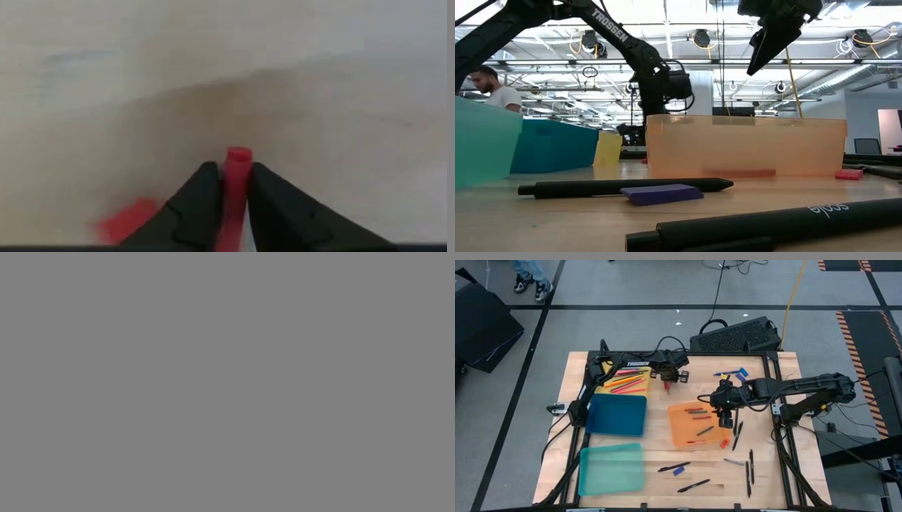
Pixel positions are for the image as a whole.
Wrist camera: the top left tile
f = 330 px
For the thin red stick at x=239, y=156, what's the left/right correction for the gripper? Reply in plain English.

About 0.1 centimetres to the right.

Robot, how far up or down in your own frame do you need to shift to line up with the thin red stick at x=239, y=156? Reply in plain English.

It's 1.0 centimetres up.

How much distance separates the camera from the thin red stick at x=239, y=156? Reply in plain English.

That's 10.2 centimetres.

